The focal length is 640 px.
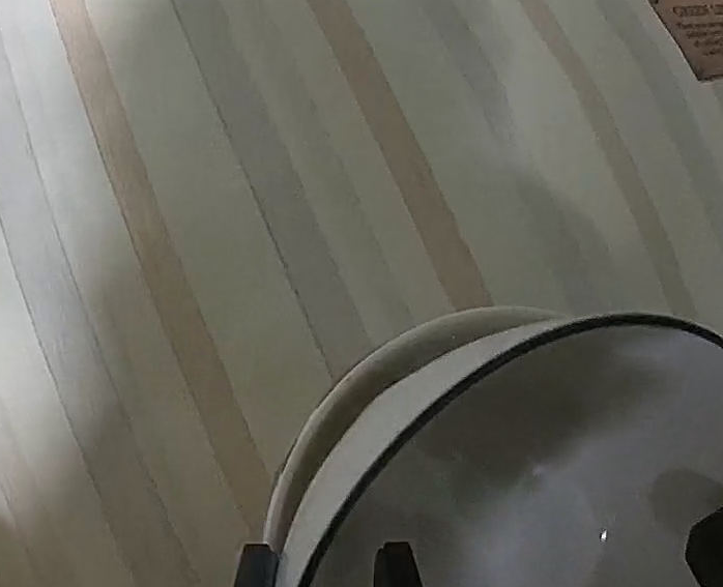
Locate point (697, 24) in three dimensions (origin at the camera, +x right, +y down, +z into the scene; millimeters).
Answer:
(155, -131, 248)

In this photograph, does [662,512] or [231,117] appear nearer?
[662,512]

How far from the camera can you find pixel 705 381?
0.113 meters

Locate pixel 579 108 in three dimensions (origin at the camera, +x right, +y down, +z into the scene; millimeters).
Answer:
(81, -71, 222)

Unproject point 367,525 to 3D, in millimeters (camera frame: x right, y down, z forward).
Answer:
(2, 54, 142)

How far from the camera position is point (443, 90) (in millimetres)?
211

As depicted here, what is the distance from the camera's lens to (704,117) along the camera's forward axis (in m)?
0.237

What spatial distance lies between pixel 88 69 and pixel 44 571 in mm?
161

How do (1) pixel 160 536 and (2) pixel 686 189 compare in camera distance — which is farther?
(2) pixel 686 189

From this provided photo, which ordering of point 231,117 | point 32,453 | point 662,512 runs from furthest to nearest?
point 231,117 > point 32,453 > point 662,512

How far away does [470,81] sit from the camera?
0.703ft

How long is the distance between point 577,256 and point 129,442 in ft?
0.515

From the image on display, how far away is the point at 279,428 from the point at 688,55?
0.232 meters

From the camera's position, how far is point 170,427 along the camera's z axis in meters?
0.175

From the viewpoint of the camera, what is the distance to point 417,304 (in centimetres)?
19.6

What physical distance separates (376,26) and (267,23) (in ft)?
0.123

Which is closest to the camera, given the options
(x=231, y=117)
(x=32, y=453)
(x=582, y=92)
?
(x=32, y=453)

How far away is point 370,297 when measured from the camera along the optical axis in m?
0.193

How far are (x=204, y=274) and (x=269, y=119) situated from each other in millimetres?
55

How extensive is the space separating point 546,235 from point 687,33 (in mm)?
137

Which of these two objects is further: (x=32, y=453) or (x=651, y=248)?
(x=651, y=248)

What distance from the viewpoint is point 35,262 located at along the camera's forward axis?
0.574 ft

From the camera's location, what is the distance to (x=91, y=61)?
0.620 feet
